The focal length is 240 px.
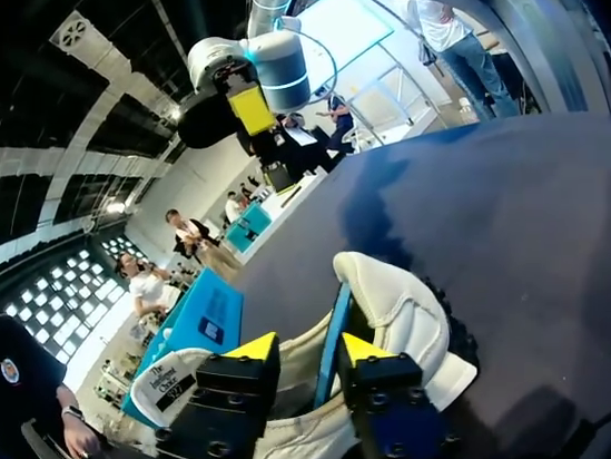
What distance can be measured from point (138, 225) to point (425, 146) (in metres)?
8.83

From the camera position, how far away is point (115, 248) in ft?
21.02

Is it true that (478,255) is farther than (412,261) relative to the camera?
No

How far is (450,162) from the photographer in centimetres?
32.7

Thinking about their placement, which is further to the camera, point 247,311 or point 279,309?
point 247,311

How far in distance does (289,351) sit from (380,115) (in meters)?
4.01

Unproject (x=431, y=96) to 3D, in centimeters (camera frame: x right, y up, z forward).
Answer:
(181.6, 199.0, 269.3)

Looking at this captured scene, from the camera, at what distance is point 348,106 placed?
9.613 feet

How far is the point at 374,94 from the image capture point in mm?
3056

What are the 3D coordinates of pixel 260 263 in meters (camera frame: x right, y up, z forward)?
(-0.150, -0.113, 0.775)

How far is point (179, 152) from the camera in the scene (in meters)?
6.68

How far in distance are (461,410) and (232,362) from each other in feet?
0.49

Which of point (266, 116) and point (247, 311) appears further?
point (247, 311)

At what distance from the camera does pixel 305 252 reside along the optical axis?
536 millimetres

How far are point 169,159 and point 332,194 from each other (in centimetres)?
784.8

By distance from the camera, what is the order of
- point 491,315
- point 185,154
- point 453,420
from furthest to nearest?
point 185,154 > point 491,315 > point 453,420

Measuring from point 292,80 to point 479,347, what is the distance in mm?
473

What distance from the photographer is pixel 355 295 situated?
11.3 centimetres

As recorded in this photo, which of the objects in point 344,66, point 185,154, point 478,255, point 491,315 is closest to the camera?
point 491,315

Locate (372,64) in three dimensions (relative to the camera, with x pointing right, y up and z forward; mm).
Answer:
(896, 2298, 2566)

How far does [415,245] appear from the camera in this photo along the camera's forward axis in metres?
0.27

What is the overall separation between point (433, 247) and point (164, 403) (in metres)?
0.29

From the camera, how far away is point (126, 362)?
4500mm
